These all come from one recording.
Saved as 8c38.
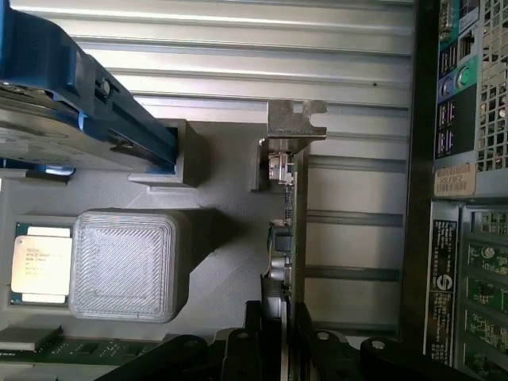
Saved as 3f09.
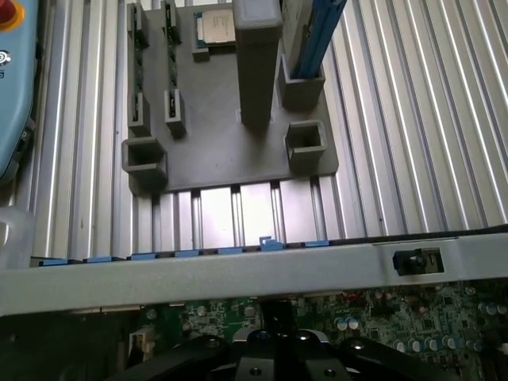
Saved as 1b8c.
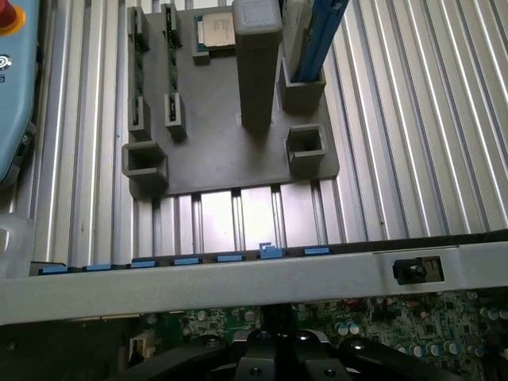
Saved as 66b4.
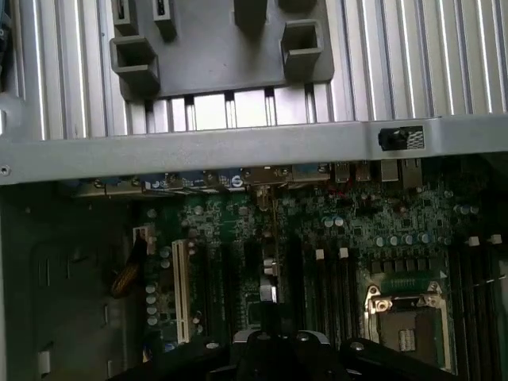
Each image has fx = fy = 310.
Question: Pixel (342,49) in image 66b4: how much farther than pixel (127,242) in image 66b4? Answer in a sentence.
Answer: It's 4.5 cm farther away.

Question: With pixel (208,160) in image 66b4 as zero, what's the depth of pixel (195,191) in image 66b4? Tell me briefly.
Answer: Around 10.6 cm, I think.

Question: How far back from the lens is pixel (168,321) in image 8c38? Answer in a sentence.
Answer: It's roughly 7.8 cm from the lens.

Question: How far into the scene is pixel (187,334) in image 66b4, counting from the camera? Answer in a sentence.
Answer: The depth is 26.4 cm.

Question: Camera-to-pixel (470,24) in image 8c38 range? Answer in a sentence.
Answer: Its depth is about 17.7 cm.

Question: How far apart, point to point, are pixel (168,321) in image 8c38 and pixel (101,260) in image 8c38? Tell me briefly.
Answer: 2.3 cm or so.

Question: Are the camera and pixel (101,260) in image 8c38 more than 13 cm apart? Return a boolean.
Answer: False

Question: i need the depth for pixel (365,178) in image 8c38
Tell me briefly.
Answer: About 22.2 cm from the camera.

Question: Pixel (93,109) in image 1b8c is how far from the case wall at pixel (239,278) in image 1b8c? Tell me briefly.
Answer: Best guess: 29.6 cm.

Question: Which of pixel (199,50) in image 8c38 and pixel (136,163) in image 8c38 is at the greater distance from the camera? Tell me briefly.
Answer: Looks like pixel (199,50) in image 8c38.

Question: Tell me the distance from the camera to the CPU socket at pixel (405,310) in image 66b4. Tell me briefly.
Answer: 27.6 cm from the camera.

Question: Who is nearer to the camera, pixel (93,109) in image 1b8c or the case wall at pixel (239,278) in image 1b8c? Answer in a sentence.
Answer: It's the case wall at pixel (239,278) in image 1b8c.

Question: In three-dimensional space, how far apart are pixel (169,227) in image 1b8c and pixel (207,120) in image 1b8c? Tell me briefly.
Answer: About 11.3 cm, straight-line.

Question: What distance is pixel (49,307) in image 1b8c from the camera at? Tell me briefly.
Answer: Approximately 11.8 cm.

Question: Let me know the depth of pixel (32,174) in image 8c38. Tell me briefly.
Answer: 20.1 cm or so.

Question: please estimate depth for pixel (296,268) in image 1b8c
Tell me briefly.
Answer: 12.2 cm, roughly.

